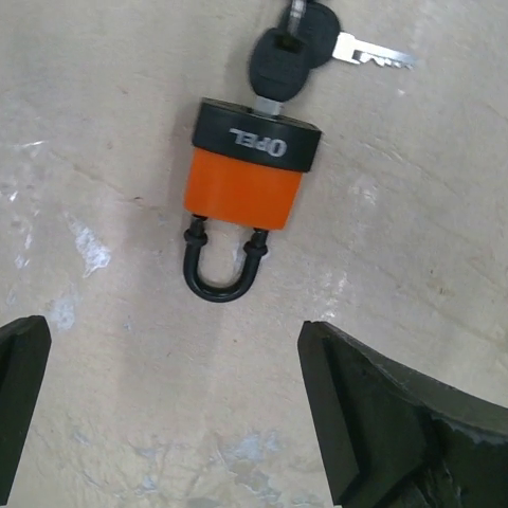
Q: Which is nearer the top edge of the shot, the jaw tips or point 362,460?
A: the jaw tips
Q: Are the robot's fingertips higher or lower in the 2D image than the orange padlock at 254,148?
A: lower
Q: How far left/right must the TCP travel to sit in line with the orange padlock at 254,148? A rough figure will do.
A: 0.03 meters right
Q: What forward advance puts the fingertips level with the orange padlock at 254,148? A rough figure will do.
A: 0.06 meters
